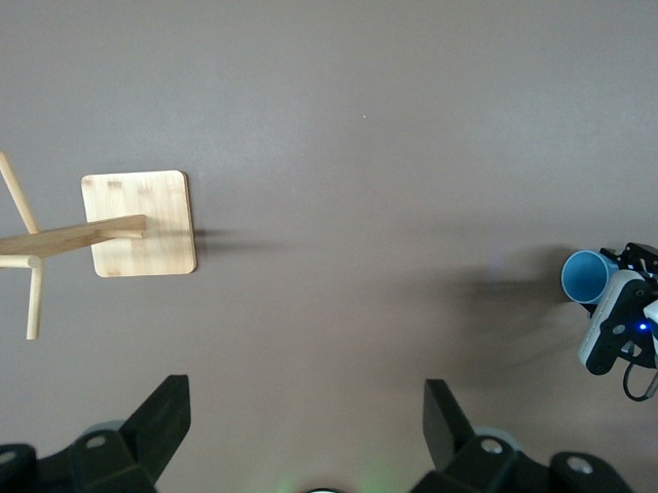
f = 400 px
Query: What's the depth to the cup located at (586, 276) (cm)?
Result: 56.1
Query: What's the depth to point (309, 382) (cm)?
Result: 66.0
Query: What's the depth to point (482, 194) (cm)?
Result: 60.0
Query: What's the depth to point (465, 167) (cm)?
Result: 59.4
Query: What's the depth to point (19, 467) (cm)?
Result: 9.5
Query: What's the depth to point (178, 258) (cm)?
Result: 61.9
